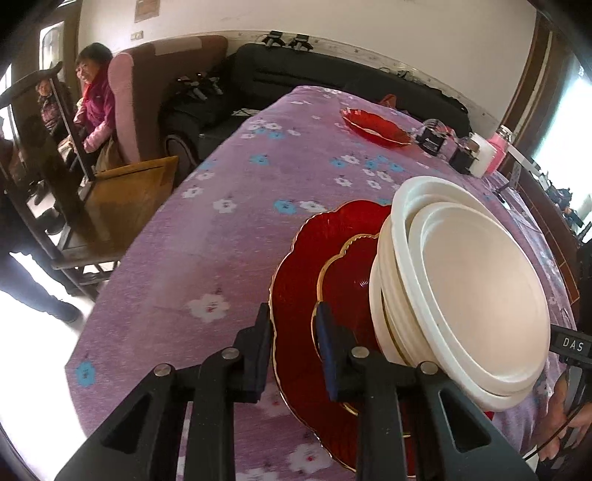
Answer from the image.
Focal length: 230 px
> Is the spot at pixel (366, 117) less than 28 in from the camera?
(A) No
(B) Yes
(B) Yes
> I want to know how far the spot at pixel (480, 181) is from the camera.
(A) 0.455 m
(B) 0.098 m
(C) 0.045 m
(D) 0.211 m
(A) 0.455 m
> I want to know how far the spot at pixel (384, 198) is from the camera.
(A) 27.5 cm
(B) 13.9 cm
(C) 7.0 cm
(A) 27.5 cm
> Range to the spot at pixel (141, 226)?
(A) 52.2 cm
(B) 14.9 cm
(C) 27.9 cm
(A) 52.2 cm
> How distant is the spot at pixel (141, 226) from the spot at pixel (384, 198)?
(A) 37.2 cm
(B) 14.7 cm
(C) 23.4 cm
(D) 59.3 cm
(D) 59.3 cm
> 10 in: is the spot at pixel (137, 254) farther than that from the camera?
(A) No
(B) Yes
(A) No
